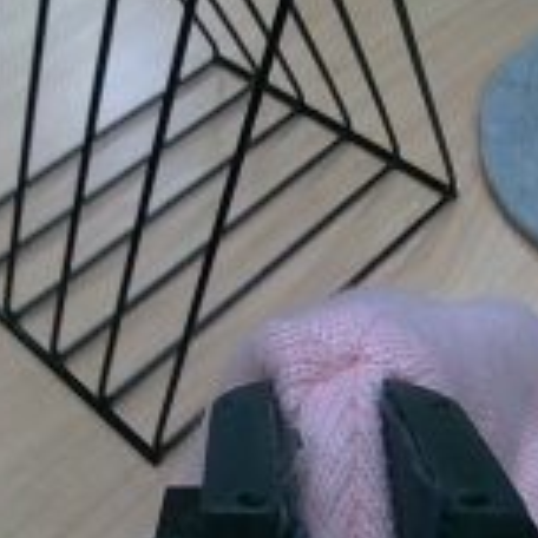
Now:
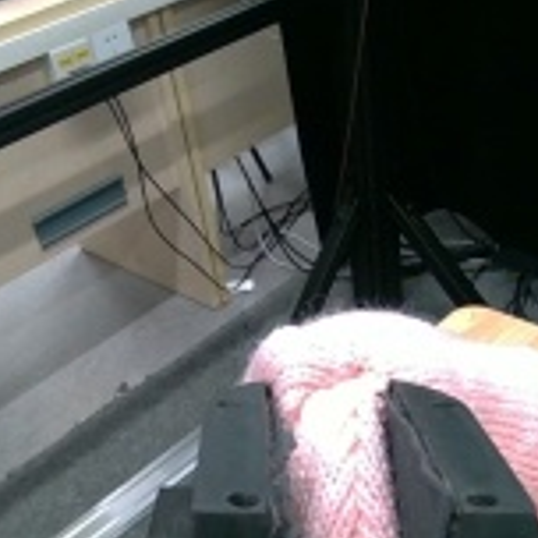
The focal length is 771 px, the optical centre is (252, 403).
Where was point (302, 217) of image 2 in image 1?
out of view
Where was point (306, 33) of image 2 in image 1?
out of view
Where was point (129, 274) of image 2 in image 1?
out of view
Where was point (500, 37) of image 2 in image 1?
out of view
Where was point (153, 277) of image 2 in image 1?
out of view
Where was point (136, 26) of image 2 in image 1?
out of view
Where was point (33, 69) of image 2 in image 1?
out of view
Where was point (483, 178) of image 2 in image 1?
out of view
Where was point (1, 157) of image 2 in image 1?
out of view
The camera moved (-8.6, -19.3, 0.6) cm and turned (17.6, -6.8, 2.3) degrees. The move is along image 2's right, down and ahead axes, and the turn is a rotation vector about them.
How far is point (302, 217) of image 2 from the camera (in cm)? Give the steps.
In image 1: out of view, so can't triangulate
Depth ~ 206.7 cm
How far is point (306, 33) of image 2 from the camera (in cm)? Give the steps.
In image 1: out of view, so can't triangulate
Depth ~ 137.0 cm
